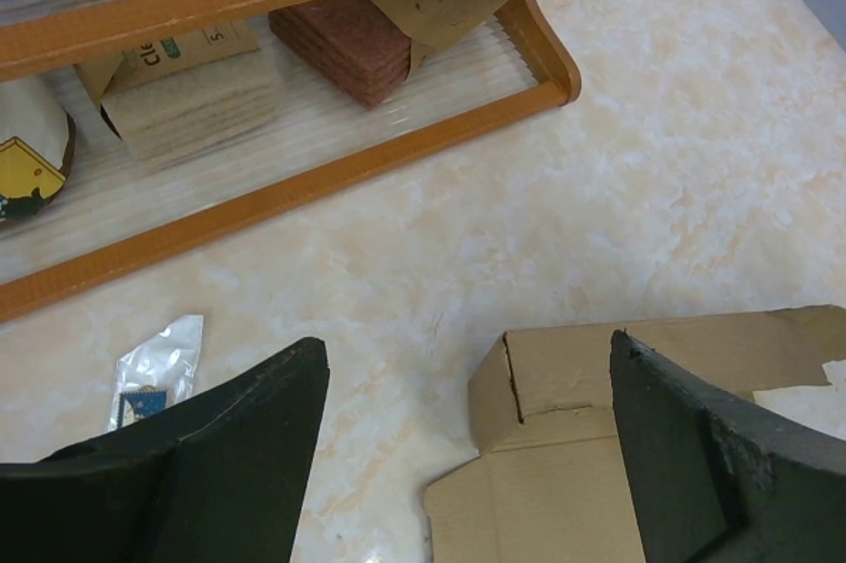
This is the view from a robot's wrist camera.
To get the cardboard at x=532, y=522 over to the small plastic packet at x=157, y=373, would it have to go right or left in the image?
Left
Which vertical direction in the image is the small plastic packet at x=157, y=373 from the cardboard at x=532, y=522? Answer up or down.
Up
